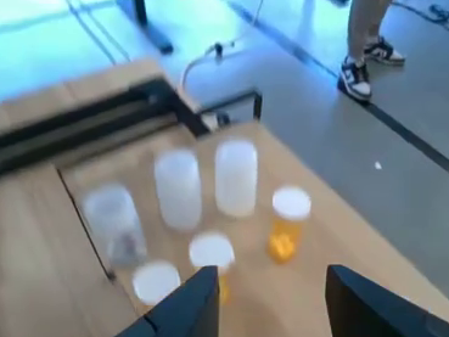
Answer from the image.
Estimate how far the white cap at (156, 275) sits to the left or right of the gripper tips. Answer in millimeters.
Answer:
59 to the left
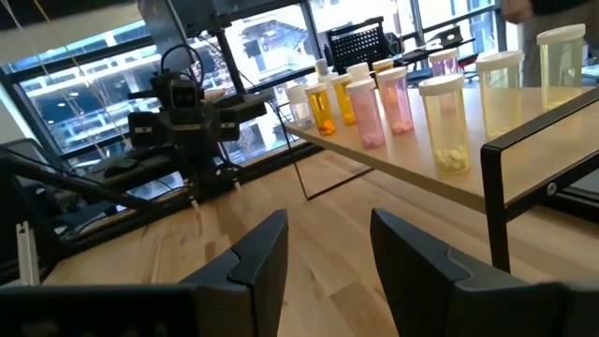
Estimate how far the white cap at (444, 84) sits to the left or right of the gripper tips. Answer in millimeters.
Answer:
75 to the right
